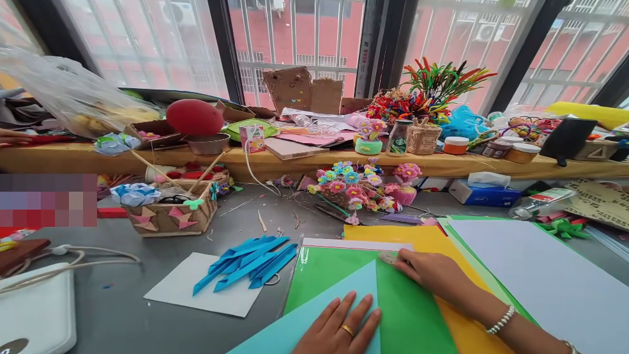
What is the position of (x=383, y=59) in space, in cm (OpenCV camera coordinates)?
(32.0, -72.1, 86.7)

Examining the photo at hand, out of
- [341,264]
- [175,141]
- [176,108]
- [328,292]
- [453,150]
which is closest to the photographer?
[328,292]

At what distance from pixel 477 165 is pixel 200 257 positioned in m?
0.674

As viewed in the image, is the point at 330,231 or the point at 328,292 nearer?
the point at 328,292

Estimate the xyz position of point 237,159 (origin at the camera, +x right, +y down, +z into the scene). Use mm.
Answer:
(-199, -64, 559)

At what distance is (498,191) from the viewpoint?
49.3 cm

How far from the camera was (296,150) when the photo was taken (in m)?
0.515

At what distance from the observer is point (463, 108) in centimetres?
62.7

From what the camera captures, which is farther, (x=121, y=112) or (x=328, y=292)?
(x=121, y=112)

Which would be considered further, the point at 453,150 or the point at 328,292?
the point at 453,150

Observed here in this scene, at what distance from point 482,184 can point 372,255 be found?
16.60 inches

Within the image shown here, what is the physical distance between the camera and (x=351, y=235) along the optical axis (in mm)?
403

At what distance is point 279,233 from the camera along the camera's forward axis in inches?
16.71

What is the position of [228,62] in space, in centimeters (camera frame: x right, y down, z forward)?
(-38.3, -68.9, 93.0)

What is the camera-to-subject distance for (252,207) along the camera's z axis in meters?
0.506

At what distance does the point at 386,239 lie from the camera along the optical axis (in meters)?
0.395

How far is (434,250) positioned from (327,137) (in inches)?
19.29

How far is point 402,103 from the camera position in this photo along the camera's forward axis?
2.397ft

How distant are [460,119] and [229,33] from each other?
1.058 metres

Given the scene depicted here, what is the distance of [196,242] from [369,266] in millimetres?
310

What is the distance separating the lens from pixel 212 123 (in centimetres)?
51.4

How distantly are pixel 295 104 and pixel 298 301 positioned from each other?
1.030 metres

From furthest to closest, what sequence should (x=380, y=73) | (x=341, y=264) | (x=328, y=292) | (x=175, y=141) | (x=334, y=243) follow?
(x=380, y=73) > (x=175, y=141) > (x=334, y=243) > (x=341, y=264) > (x=328, y=292)
